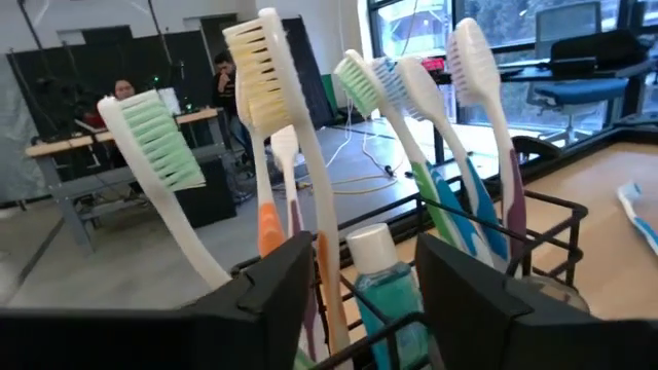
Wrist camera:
Of the surface at x=112, y=183 and the teal tube seen at x=382, y=288, which lies nearer to the camera? Answer in a sentence.
Answer:
The teal tube seen at x=382, y=288 is the nearer one.
Of the surface at x=106, y=165 and the surface at x=204, y=100, which lies nearer to the camera? Answer in a sentence.
Answer:
The surface at x=106, y=165 is the nearer one.
Of the surface at x=106, y=218 and the surface at x=402, y=86, which lies nearer to the camera? Answer in a sentence.
Answer:
The surface at x=402, y=86 is the nearer one.
Of the surface at x=56, y=17 and the surface at x=365, y=271, which lies nearer to the camera? Answer in a sentence.
Answer:
The surface at x=365, y=271 is the nearer one.
How long would a straight line from the surface at x=204, y=100 to the teal tube seen at x=382, y=288 be? Tell me briefly.
Answer:
approx 3.85 meters
What is the true 3D distance from the surface at x=106, y=218 to the surface at x=106, y=165? Tell me briefly.
Answer:
Roughly 0.93 meters.
What's the length of the vector from the surface at x=56, y=17 to the surface at x=365, y=271? Tell me briefly.
Answer:
About 4.66 meters apart.
Q: distance between the surface at x=112, y=183 and the surface at x=402, y=86? Answer in a sentence.
Answer:
The distance is about 2.80 meters.
